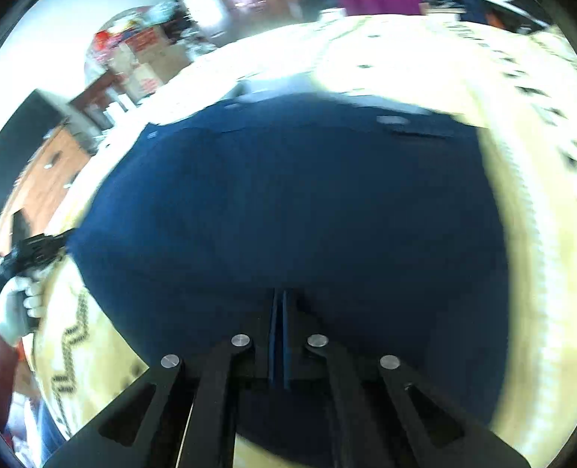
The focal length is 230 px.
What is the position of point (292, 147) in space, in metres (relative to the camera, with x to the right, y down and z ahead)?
(0.003, -0.073, 0.186)

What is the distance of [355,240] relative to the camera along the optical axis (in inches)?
5.47

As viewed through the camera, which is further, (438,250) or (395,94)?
(395,94)

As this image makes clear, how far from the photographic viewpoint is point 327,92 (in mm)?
234

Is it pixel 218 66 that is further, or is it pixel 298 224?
pixel 218 66

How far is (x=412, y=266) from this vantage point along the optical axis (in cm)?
12.2

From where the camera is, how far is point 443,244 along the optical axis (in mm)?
122

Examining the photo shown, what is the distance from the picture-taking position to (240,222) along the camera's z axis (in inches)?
6.82

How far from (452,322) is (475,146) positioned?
147mm

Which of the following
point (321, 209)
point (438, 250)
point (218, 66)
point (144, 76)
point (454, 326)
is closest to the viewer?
point (454, 326)

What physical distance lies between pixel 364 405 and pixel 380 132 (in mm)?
190

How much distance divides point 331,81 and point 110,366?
1.283ft

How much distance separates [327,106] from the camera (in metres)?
0.210

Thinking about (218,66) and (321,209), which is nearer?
(321,209)

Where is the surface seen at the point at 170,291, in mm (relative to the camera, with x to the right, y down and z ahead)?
(-92, 45, 161)

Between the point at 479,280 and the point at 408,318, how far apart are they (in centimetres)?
5.4

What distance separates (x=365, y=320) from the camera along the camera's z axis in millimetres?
116

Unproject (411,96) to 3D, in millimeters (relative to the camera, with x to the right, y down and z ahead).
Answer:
(133, -150, 193)

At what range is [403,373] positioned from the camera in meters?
0.060

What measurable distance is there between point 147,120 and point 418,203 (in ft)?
1.847

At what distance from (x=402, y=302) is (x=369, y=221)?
5.4 centimetres

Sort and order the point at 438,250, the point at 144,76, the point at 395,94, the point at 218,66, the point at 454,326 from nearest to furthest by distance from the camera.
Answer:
the point at 454,326 → the point at 438,250 → the point at 395,94 → the point at 218,66 → the point at 144,76

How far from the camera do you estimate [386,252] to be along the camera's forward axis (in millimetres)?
130
